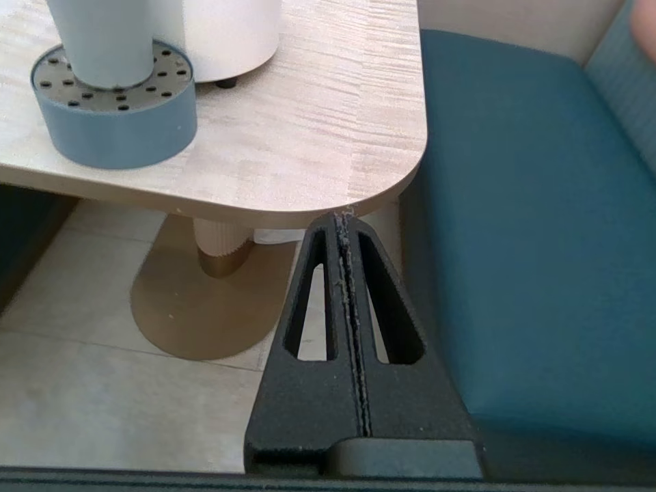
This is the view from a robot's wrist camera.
Estimate the distance that separates the spot at pixel (234, 115) and the spot at pixel (429, 40). (Unit: inches) Leave out the unit.
41.1

Range to the spot at pixel (32, 422)? (Unit: inches) Leave out the unit.
33.7

For this image, determine the depth of the spot at pixel (177, 329). (Unit: inches) Leave out the unit.
41.2

